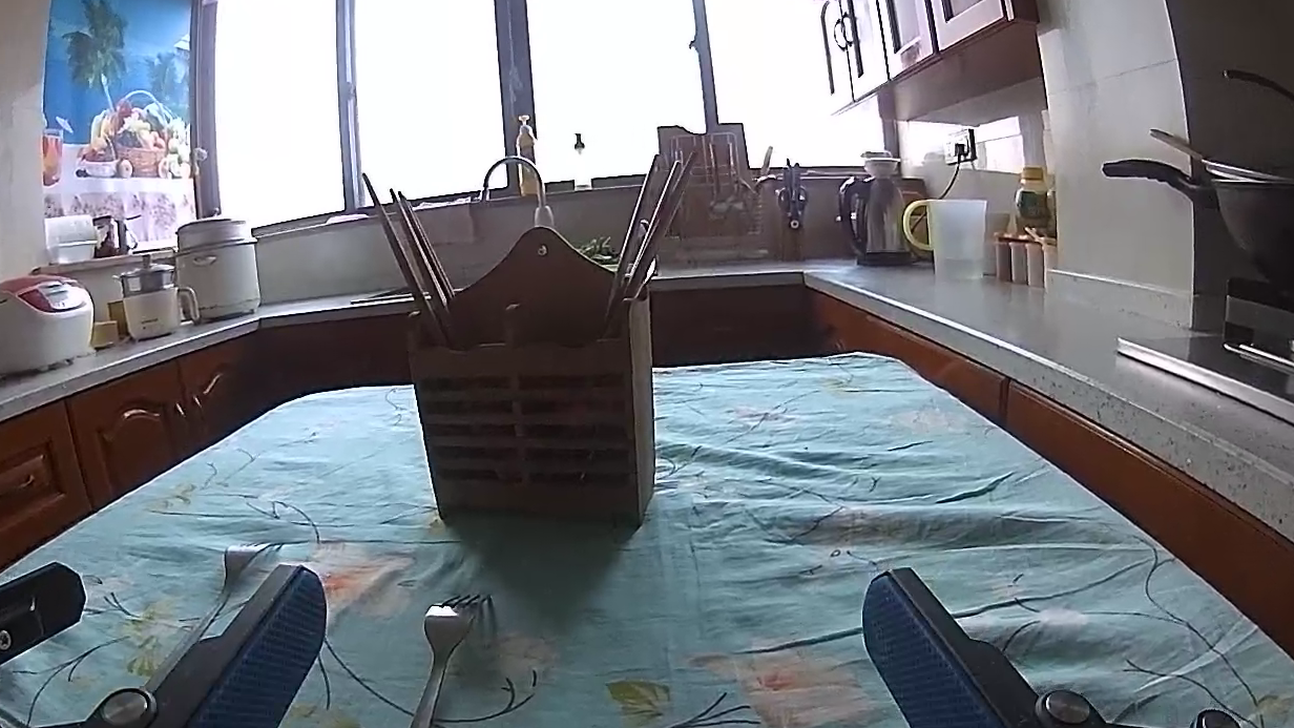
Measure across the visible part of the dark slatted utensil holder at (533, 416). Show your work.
True span ≈ 18.9 cm
Opposite edges: (531, 230), (531, 513)
Span in pixels = 513 - 230 = 283 px
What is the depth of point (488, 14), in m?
2.024
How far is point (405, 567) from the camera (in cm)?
35.5
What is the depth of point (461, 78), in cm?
209.1
